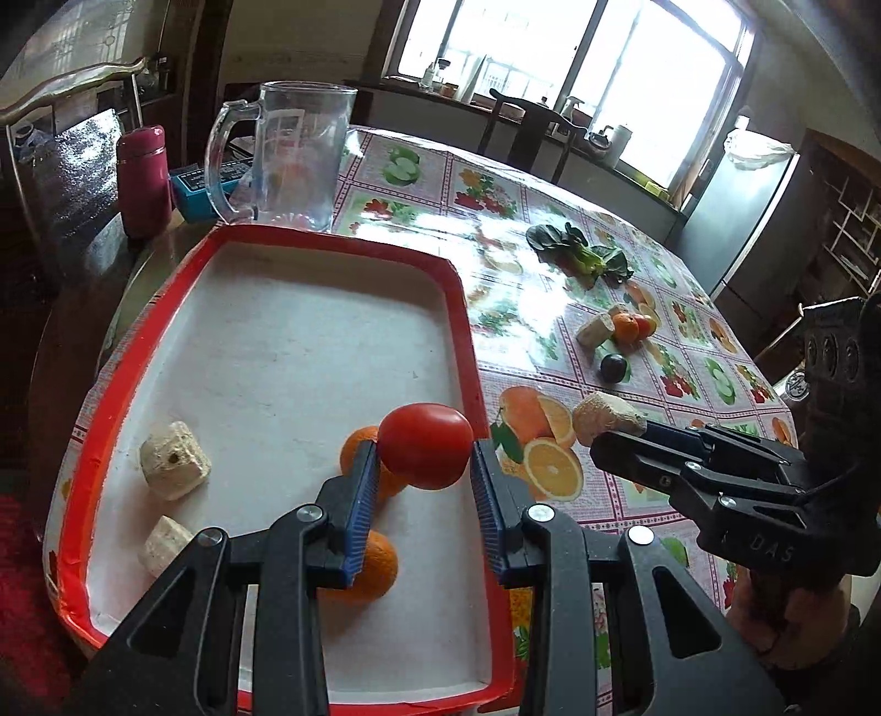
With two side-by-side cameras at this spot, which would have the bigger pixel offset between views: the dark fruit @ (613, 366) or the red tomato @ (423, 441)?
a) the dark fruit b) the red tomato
b)
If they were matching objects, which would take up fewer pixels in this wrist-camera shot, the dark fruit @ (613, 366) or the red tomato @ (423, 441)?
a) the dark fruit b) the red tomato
a)
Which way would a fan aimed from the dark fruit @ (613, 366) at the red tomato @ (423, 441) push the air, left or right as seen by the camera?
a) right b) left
b)
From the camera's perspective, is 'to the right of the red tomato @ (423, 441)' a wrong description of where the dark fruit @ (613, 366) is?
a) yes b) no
b)
